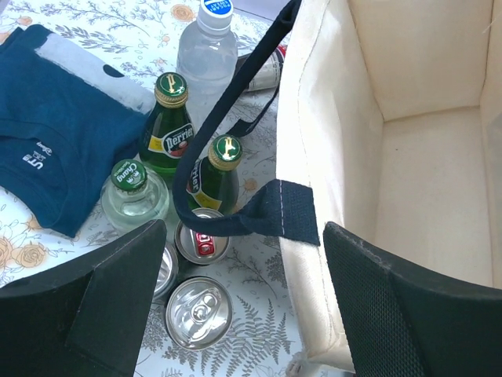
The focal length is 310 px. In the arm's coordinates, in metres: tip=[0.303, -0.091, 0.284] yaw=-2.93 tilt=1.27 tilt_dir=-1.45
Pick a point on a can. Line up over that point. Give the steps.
Can: at (199, 309)
Spot straight below the gripper: (201, 265)
Offset right in the picture ≈ -0.001 m
Offset up in the picture ≈ -0.035 m
Picture right, in the arm's axes = (cos(yaw), sin(yaw)) = (cos(-2.93), sin(-2.93)) = (-0.978, -0.210)
Picture up, in the arm's axes = (-sin(yaw), cos(yaw)) = (0.210, -0.978)
Move = offset right · picture right + offset up · picture up = -0.001 · (-0.978, -0.210) + (-0.035) · (0.210, -0.978) = (-0.006, 0.034) m
Goal = tip + move = (0.303, -0.091) + (-0.006, 0.034) = (0.297, -0.057) m
Length of the move = √((-0.006)² + 0.034²) = 0.035 m
Lined up to begin with (within 0.02 m)? 0.035 ≥ 0.02, so no
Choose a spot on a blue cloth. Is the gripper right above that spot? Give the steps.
Blue cloth: at (65, 131)
Spot straight below the gripper: (201, 265)
Offset right in the picture ≈ -0.167 m
Offset up in the picture ≈ 0.175 m
Picture right, in the arm's axes = (cos(yaw), sin(yaw)) = (cos(-2.93), sin(-2.93)) = (-0.978, -0.210)
Picture up, in the arm's axes = (-sin(yaw), cos(yaw)) = (0.210, -0.978)
Move = offset right · picture right + offset up · picture up = -0.167 · (-0.978, -0.210) + 0.175 · (0.210, -0.978) = (0.200, -0.136) m
Goal = tip + move = (0.303, -0.091) + (0.200, -0.136) = (0.503, -0.227) m
Length of the move = √(0.200² + (-0.136)²) = 0.242 m
Lined up (within 0.02 m)? 0.242 ≥ 0.02, so no
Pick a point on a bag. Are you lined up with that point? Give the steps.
Bag: at (389, 119)
Spot straight below the gripper: (201, 265)
Offset right in the picture ≈ 0.220 m
Offset up in the picture ≈ 0.183 m
Picture right, in the arm's axes = (cos(yaw), sin(yaw)) = (cos(-2.93), sin(-2.93)) = (-0.978, -0.210)
Picture up, in the arm's axes = (-sin(yaw), cos(yaw)) = (0.210, -0.978)
Move = offset right · picture right + offset up · picture up = 0.220 · (-0.978, -0.210) + 0.183 · (0.210, -0.978) = (-0.177, -0.225) m
Goal = tip + move = (0.303, -0.091) + (-0.177, -0.225) = (0.126, -0.316) m
Length of the move = √((-0.177)² + (-0.225)²) = 0.286 m
Lined up (within 0.02 m)? 0.286 ≥ 0.02, so no
